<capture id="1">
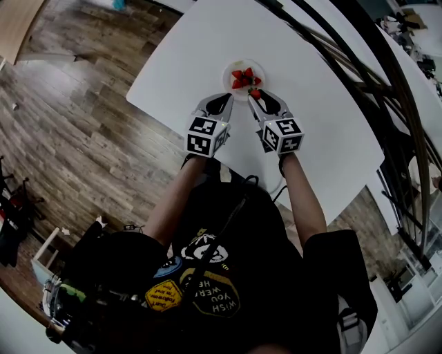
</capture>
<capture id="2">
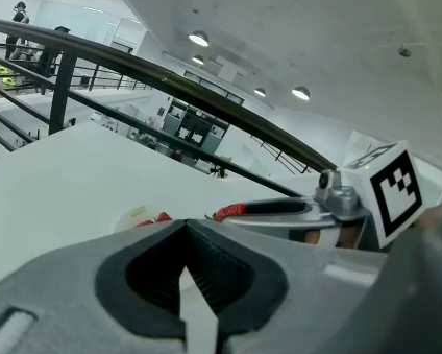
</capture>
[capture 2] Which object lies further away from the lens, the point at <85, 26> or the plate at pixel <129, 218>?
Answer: the point at <85, 26>
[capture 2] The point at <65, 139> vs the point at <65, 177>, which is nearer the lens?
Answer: the point at <65, 177>
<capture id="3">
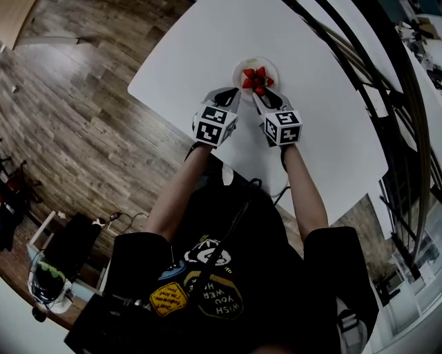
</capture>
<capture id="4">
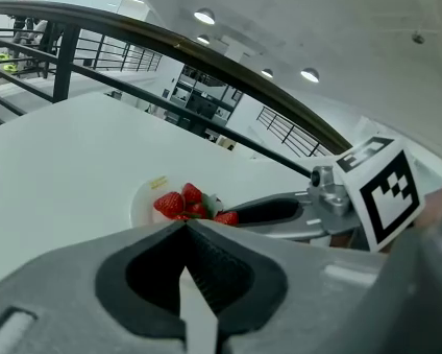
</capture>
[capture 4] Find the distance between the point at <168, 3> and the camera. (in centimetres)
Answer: approximately 275.4 cm
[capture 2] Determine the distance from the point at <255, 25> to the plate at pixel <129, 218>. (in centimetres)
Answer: approximately 512.2 cm
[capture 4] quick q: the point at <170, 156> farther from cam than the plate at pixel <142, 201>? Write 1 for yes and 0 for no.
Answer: 1
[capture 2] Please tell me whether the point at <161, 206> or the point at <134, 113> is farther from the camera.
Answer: the point at <134, 113>
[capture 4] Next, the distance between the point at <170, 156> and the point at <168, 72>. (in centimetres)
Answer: approximately 805.7 cm
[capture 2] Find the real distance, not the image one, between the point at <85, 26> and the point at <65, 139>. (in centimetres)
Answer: approximately 637.8 cm
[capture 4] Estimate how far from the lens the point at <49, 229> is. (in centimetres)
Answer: approximately 9.9 cm
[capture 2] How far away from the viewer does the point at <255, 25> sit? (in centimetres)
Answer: approximately 310.8 cm
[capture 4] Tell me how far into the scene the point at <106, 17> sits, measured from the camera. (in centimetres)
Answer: approximately 25.6 cm
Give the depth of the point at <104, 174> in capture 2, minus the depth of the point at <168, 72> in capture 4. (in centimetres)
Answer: -593.0 cm
